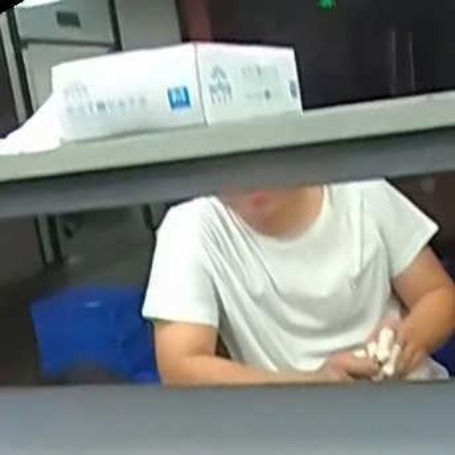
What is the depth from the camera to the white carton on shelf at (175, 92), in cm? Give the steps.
Edge pixels: (57, 103), (297, 69)
True span across the line of sight ≈ 21.2 cm
Apparent span = √((297 - 57)² + (103 - 69)²) = 242 px
Focal length ≈ 830 px
Distance = focal length × true span / apparent span = 830 × 21.2 / 242 = 72.7 cm
